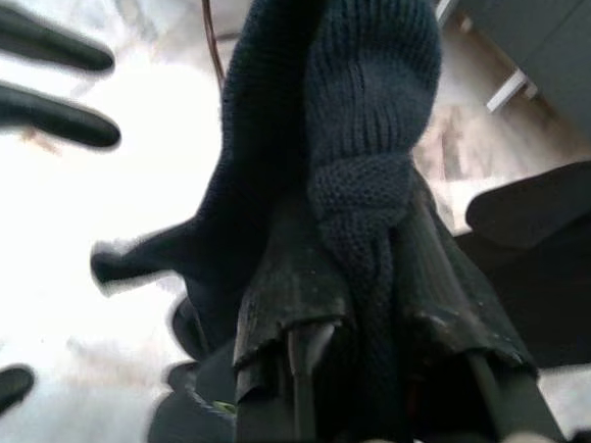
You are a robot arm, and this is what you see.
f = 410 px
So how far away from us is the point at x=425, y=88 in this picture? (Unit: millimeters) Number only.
62
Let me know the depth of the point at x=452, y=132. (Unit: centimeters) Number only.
127.5
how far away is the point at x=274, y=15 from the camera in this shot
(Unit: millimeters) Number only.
61
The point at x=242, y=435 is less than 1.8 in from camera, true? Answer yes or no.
no
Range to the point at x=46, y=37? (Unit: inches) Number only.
7.5
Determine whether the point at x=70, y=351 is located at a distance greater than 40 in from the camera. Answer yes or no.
no
